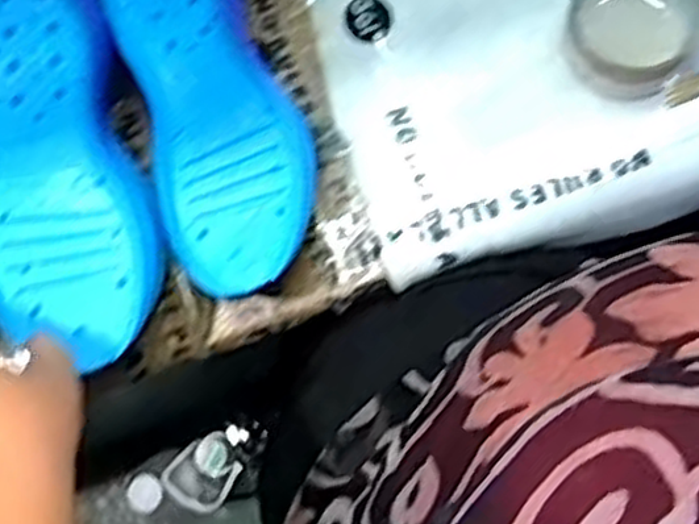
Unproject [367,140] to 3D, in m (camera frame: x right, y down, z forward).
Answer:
(0.012, -0.079, 0.583)

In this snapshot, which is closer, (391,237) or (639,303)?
(639,303)

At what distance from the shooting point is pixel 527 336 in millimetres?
415

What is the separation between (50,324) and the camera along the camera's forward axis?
0.539m

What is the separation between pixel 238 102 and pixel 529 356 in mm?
256

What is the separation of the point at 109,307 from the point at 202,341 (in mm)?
70

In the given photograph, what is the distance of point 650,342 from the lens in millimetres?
368

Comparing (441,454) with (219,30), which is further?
(219,30)

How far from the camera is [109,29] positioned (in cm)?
55.8

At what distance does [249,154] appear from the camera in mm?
556

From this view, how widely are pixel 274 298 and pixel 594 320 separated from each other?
24.0 centimetres

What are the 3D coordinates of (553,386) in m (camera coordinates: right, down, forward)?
(0.084, 0.051, 0.372)

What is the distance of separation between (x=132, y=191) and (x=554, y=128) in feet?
0.861

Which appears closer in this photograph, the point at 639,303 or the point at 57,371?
the point at 639,303

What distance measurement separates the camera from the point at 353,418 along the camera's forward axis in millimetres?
568

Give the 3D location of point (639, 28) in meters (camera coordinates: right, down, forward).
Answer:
(0.184, -0.148, 0.548)

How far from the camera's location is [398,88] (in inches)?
22.92

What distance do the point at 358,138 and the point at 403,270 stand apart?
90mm

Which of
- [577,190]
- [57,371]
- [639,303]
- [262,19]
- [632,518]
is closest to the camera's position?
[632,518]

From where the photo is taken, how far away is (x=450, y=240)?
1.862 feet

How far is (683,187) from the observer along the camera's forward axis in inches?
21.87

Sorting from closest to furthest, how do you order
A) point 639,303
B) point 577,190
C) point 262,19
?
point 639,303, point 577,190, point 262,19

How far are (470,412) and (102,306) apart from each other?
23.8cm
